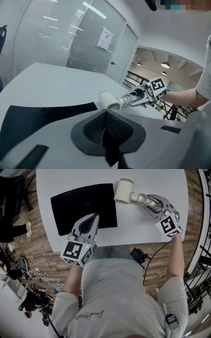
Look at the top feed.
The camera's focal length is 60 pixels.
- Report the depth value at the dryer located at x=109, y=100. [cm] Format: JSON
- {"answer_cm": 23.7}
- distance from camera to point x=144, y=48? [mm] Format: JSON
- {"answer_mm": 1968}
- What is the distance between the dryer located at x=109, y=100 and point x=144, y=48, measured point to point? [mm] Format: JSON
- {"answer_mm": 2764}
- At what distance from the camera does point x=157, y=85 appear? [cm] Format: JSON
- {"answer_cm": 22.3}
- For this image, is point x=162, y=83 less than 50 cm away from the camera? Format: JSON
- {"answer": true}
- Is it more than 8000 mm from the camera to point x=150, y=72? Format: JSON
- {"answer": false}
